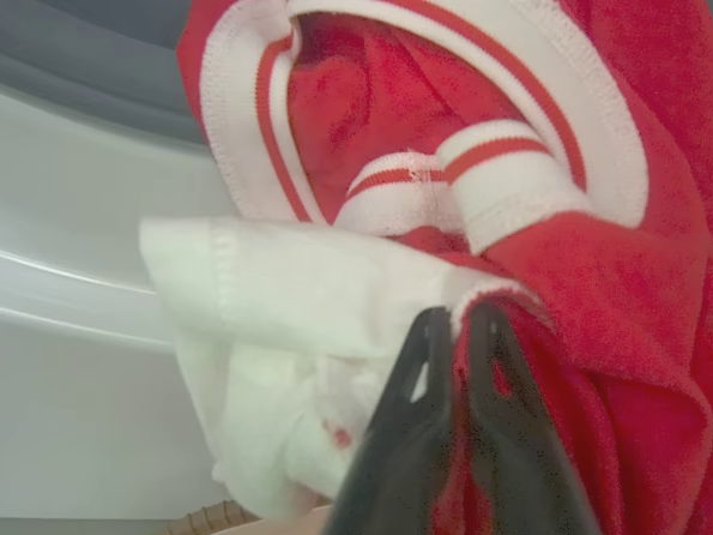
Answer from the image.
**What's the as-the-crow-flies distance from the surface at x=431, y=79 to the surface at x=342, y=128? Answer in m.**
It comes to 0.03 m.

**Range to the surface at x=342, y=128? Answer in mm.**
It's roughly 149 mm from the lens.

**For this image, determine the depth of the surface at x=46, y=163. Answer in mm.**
Somewhere near 187 mm.

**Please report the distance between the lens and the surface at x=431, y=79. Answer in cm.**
I'd estimate 13 cm.

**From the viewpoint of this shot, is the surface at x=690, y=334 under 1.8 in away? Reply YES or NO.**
NO

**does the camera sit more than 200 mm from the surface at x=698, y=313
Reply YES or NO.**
NO

